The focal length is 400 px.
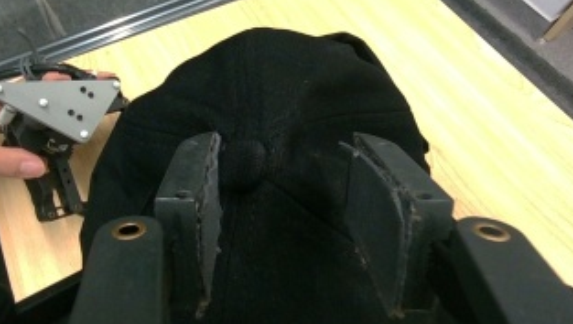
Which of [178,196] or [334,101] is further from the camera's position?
[334,101]

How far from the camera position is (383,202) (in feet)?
0.276

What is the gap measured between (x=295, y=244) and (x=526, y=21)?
1598 millimetres

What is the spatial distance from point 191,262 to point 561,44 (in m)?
1.679

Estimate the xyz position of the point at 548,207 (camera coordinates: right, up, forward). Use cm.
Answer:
(26.0, -4.5, 42.4)

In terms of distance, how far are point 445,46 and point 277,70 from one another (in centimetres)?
44.1

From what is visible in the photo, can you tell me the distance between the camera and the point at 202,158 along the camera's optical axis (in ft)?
0.284

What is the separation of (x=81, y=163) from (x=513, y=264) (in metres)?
0.395

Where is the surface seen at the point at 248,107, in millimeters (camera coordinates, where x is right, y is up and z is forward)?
(-13, 18, 130)

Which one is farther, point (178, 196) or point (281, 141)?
point (281, 141)

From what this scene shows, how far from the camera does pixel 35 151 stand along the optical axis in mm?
305

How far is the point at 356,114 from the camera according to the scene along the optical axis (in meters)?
0.155

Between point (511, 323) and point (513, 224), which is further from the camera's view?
point (513, 224)

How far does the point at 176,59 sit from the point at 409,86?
27.7 centimetres

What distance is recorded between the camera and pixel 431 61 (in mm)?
500

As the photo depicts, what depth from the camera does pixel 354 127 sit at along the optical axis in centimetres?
15.2

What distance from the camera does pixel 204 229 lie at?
0.079 m

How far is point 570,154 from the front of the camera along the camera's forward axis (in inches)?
18.03

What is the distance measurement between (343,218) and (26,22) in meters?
1.525

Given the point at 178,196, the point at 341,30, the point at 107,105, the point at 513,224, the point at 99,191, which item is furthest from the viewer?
the point at 341,30

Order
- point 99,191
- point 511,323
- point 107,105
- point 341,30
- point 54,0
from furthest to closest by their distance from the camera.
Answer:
point 54,0 → point 341,30 → point 107,105 → point 99,191 → point 511,323

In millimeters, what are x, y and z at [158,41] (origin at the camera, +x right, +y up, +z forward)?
(-159, 150, 472)

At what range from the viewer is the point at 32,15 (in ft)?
4.140
